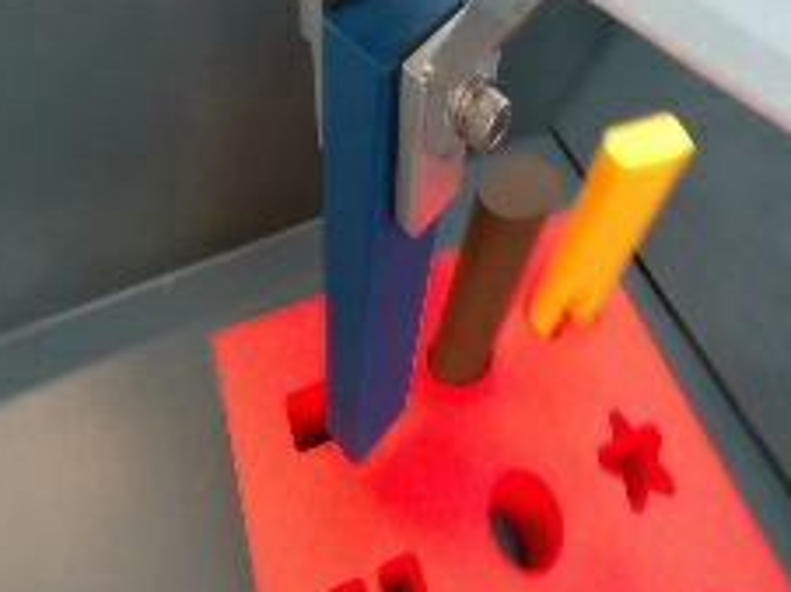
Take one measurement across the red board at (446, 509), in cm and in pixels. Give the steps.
Real span ≈ 23.3 cm
Endpoints: (248, 544), (717, 462)
Span in the image = √((717 - 248)² + (544 - 462)²) = 476 px
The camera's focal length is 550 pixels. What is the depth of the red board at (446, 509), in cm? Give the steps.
Distance from the camera = focal length × real span / span in the image = 550 × 23.3 / 476 = 26.9 cm
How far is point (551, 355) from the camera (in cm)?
29.6
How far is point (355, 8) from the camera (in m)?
0.126
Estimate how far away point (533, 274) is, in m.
0.318
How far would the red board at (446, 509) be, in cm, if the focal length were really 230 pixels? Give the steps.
Distance from the camera = focal length × real span / span in the image = 230 × 23.3 / 476 = 11.3 cm
